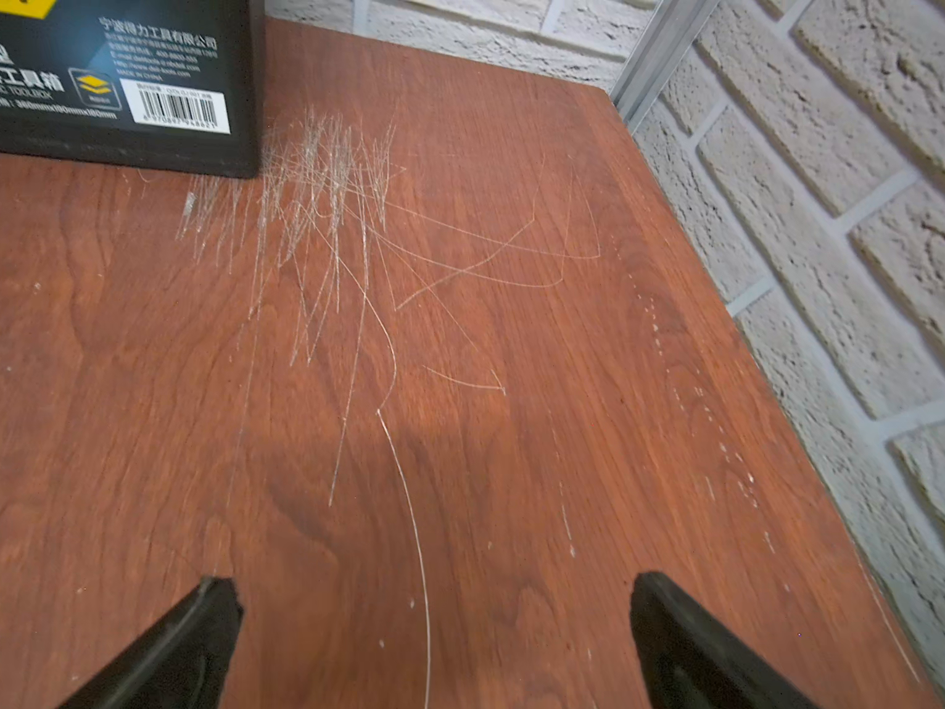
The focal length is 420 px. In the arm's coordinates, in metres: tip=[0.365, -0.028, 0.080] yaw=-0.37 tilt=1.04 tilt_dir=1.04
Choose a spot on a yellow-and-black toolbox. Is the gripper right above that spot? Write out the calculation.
Yellow-and-black toolbox: pixel (55, 78)
Spot straight below the gripper: (390, 619)
Offset right in the picture ≈ -0.171 m
Offset up in the picture ≈ 0.189 m
Picture right, in the arm's axes = (cos(yaw), sin(yaw)) = (cos(-0.37), sin(-0.37)) = (0.932, -0.362)
Picture up, in the arm's axes = (-sin(yaw), cos(yaw)) = (0.362, 0.932)
Move = offset right × picture right + offset up × picture up = -0.171 × (0.932, -0.362) + 0.189 × (0.362, 0.932) = (-0.091, 0.238) m
New position = tip + move = (0.365, -0.028) + (-0.091, 0.238) = (0.274, 0.210) m
Length of the move = √((-0.091)² + 0.238²) = 0.255 m
Lined up (within 0.02 m)? 0.255 ≥ 0.02, so no
